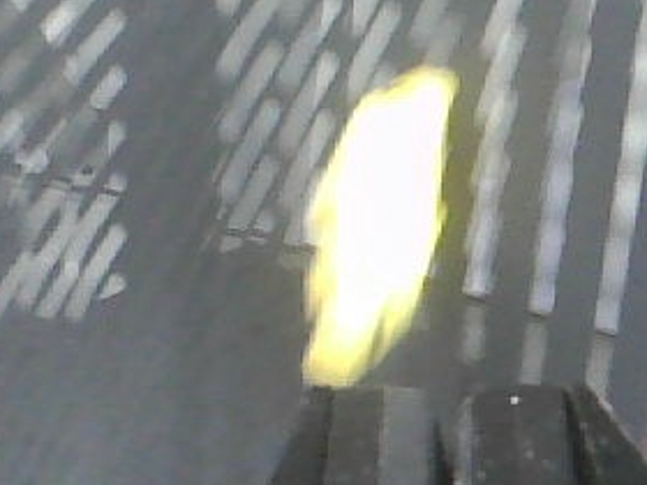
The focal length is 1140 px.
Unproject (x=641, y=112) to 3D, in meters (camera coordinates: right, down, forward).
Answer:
(0.068, -0.028, 0.238)

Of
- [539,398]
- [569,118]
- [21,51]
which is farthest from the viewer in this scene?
[21,51]

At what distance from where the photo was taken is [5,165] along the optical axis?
330 mm

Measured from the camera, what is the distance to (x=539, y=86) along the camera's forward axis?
247mm

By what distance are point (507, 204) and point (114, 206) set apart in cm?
11.3

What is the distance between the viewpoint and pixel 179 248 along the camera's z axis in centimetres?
31.2

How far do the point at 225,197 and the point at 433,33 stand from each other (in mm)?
75

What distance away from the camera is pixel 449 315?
0.916 ft

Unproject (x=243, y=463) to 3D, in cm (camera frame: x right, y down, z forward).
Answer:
(-2.2, 6.1, 32.7)

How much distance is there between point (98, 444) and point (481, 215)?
148mm

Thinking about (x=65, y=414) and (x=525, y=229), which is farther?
(x=65, y=414)

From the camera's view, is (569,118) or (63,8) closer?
(569,118)

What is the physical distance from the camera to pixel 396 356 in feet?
0.953

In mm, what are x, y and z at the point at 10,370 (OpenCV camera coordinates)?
(-92, 38, 357)

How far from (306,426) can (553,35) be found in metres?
0.159

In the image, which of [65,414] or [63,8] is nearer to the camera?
[63,8]

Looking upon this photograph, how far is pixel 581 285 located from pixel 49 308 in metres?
0.159

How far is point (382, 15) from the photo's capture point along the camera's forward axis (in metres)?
0.260

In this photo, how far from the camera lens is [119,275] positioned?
12.77 inches

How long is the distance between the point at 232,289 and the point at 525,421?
0.211 metres

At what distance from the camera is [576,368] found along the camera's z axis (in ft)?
0.877

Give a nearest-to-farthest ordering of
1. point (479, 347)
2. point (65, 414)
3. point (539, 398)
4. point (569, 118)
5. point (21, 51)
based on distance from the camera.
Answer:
point (539, 398) < point (569, 118) < point (479, 347) < point (21, 51) < point (65, 414)

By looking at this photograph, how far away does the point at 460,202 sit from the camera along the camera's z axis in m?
0.267
